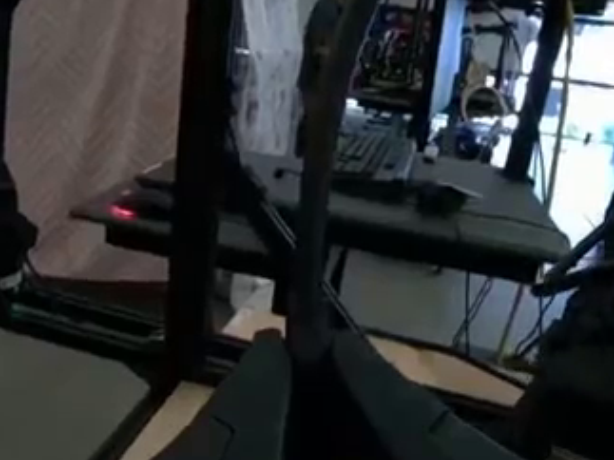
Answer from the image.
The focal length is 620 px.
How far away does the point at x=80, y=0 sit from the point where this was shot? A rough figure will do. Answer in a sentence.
It's 2.0 m away.
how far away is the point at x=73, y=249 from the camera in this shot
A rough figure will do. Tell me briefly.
2.3 m.
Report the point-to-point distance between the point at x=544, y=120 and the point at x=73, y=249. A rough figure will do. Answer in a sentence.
My estimate is 1.7 m.
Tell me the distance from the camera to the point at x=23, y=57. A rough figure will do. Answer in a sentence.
The point at x=23, y=57 sits about 2.1 m away.
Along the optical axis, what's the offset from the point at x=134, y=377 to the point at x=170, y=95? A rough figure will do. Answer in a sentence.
The point at x=170, y=95 is farther by 1.4 m.
